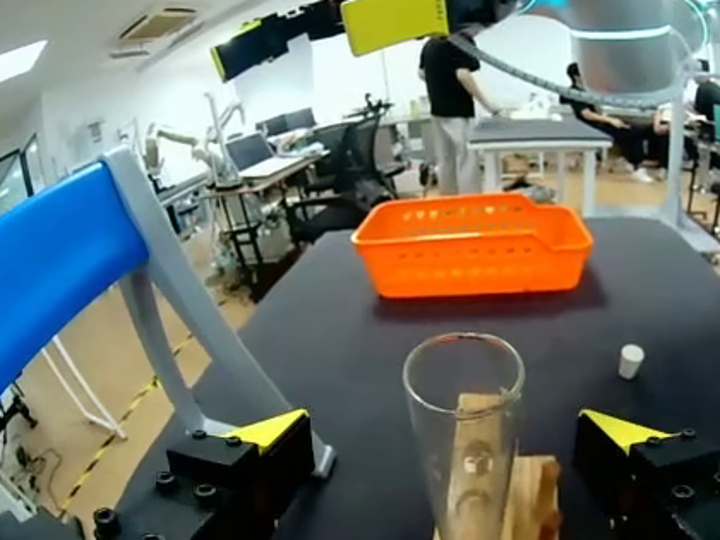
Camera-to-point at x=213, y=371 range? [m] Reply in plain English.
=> It's roughly 0.4 meters from the lens.
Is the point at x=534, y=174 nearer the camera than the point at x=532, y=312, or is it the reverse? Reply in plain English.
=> Pretty sure it's the point at x=532, y=312.
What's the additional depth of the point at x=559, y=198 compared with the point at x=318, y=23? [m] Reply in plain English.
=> Roughly 2.2 meters.
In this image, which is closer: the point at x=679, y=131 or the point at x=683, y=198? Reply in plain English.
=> Going with the point at x=679, y=131.
